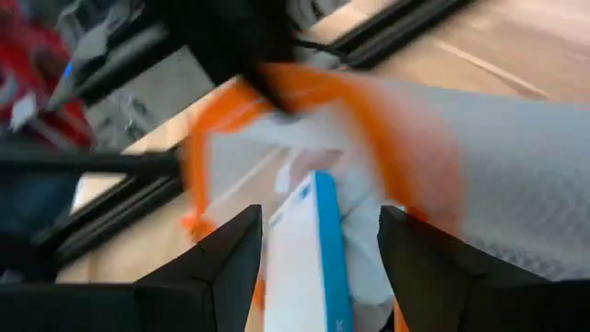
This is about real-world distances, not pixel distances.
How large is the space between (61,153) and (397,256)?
0.344m

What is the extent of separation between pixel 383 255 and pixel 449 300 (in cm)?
3.4

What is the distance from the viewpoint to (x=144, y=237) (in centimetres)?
34.7

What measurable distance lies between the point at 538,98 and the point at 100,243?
1.607 feet

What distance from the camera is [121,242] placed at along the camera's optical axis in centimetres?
36.0

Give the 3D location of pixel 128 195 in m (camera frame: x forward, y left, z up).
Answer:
(0.393, 0.217, -0.038)

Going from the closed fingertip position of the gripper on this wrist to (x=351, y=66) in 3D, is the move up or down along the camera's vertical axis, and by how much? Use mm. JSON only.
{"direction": "up", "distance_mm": 140}

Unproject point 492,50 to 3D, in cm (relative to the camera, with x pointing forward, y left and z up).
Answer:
(29.8, -20.1, 11.7)

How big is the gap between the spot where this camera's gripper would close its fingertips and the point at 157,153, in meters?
0.294

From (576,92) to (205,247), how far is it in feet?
1.000

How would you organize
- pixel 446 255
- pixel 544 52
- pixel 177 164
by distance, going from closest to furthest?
1. pixel 446 255
2. pixel 544 52
3. pixel 177 164

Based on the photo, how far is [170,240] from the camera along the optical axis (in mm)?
326

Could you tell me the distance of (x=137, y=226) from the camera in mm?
365

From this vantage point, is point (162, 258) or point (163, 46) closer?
point (162, 258)

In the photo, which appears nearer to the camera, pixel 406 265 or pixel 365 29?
pixel 406 265

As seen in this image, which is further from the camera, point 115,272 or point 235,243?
point 115,272

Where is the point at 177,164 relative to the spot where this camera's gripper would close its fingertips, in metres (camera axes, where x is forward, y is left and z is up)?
(0.242, 0.147, 0.021)

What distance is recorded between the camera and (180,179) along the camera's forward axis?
0.362m

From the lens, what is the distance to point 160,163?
0.345 meters

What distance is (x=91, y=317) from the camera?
0.036 m

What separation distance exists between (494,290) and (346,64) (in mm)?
352

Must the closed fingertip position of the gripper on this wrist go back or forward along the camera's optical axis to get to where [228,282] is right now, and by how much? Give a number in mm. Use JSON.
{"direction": "back", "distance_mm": 43}

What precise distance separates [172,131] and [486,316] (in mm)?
491

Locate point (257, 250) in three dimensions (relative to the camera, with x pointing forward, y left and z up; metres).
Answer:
(0.094, 0.011, -0.026)

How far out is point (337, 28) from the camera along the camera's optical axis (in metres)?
0.453

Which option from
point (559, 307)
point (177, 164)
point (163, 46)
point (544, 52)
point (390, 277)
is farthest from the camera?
point (163, 46)

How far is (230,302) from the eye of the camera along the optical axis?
69 millimetres
